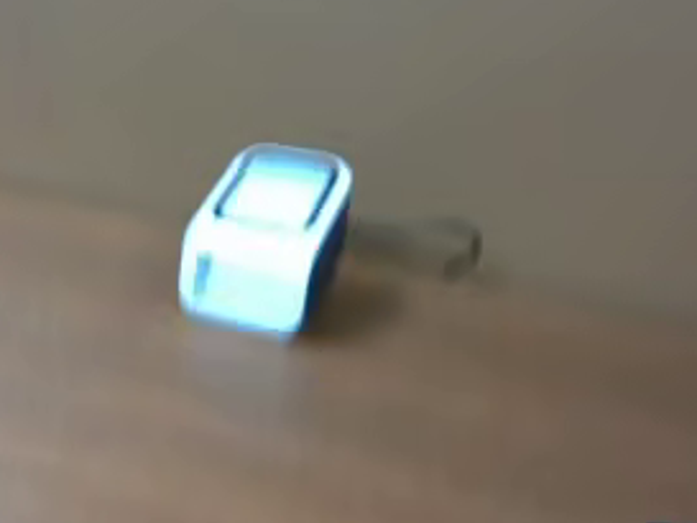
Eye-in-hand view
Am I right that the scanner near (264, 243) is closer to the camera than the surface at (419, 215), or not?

yes

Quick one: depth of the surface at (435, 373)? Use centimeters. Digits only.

51.7

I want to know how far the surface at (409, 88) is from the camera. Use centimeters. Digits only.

61.8

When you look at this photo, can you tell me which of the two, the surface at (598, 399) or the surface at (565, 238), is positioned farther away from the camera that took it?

surface at (565, 238)

